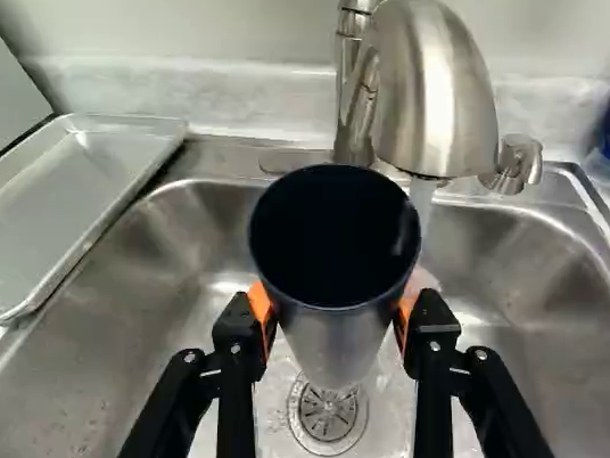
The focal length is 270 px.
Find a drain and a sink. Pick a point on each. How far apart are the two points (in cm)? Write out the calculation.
Drain: pixel (328, 412), depth: about 36.5 cm
Sink: pixel (550, 254), depth: about 29.4 cm
Gap across the image: about 33.1 cm
Depth gap = 36.5 - 29.4 = 7.1 cm
Distance = sqrt(gap across the image^2 + depth gap^2) = sqrt(33.1^2 + 7.1^2) = 33.9 cm
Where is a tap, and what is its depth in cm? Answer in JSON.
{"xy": [436, 95], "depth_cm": 10.1}
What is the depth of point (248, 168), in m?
0.37
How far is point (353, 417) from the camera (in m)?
0.36
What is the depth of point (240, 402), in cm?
9.9
